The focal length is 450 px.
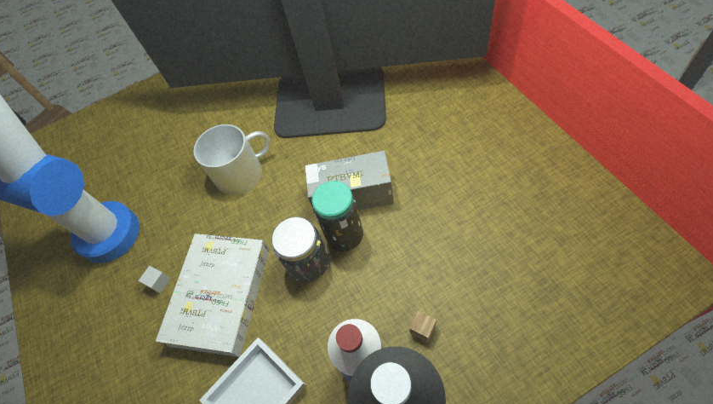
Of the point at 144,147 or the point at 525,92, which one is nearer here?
the point at 525,92

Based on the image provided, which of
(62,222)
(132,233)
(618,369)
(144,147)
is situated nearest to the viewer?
(618,369)

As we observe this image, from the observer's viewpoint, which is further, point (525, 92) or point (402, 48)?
point (525, 92)

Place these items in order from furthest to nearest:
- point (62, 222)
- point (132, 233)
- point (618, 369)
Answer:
point (132, 233) > point (62, 222) > point (618, 369)

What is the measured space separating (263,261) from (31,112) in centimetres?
230.1

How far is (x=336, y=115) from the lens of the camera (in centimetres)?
87.2

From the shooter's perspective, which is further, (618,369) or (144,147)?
(144,147)

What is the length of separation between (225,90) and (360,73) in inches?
11.45

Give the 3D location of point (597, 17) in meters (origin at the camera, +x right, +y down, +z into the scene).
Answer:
(1.163, -0.889, 2.164)

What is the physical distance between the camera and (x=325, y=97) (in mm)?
851

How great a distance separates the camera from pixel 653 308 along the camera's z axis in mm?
632

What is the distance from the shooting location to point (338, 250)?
72.9 cm

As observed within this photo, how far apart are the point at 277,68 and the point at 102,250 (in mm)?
437

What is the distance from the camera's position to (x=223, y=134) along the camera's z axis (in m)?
0.806

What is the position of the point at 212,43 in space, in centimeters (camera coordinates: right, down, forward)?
(-24.8, -27.3, 77.2)

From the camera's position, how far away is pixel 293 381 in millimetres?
643

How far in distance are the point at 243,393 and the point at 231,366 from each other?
0.139ft

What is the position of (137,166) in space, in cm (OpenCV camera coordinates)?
(-43.3, -7.0, 88.6)

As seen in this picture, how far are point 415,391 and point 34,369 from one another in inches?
26.06

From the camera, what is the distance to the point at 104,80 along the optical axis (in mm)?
2400

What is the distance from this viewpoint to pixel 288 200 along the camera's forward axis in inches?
31.51

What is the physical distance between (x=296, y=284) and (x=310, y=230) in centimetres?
11.7

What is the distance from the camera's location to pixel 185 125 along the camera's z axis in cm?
92.4
